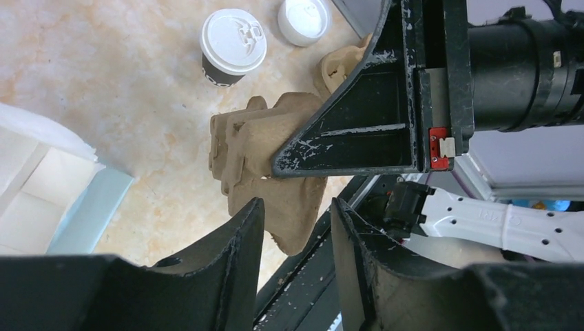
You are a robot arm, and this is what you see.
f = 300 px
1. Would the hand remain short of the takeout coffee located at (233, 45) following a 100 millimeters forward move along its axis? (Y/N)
Y
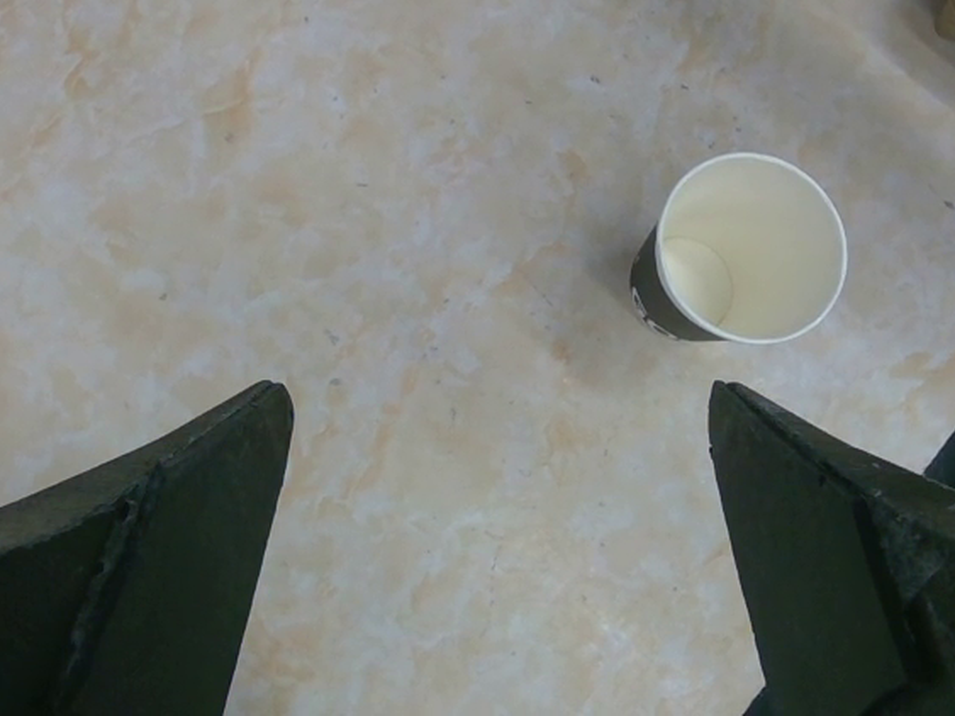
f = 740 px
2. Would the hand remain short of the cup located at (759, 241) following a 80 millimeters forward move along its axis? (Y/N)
Y
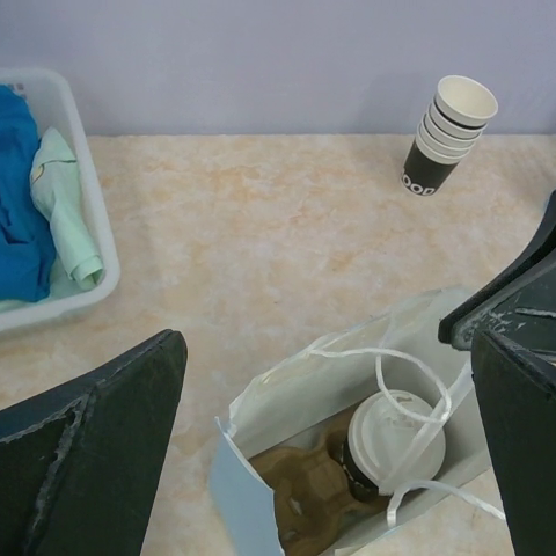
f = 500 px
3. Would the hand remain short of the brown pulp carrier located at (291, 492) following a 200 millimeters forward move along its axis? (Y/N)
N
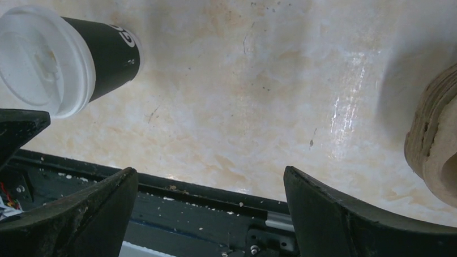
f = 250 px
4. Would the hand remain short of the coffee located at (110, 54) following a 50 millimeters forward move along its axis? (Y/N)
Y
